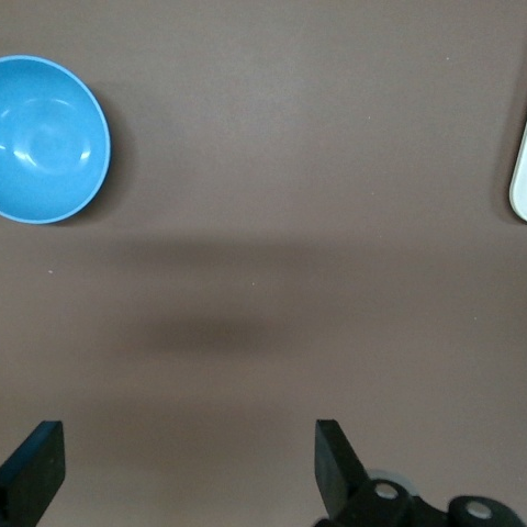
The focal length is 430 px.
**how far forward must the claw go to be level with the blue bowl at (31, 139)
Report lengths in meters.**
0.236

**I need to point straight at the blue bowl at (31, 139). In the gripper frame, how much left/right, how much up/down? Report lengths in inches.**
left: 6.3 and up: 6.3

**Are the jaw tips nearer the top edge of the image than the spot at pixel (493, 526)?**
yes

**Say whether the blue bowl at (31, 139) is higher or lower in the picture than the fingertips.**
higher

